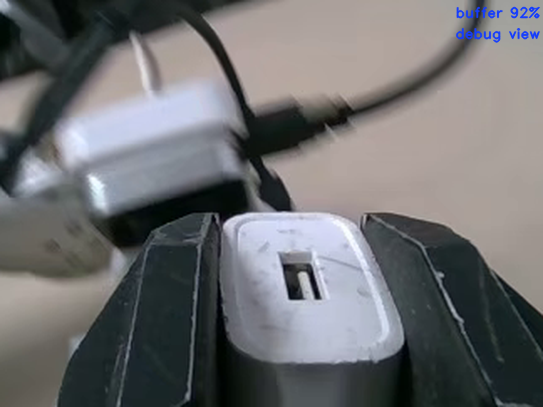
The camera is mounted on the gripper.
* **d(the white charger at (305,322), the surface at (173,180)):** 0.100 metres
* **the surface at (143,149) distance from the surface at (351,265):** 0.095 metres
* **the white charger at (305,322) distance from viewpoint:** 0.078 metres
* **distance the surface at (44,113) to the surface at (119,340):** 0.137 metres
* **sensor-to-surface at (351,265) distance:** 0.089 metres
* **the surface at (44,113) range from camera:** 0.188 metres
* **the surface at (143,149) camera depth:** 0.170 metres
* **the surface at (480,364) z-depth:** 0.064 metres
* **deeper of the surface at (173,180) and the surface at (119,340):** The surface at (173,180)
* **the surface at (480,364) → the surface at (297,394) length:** 0.021 metres
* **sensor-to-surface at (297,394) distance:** 0.075 metres
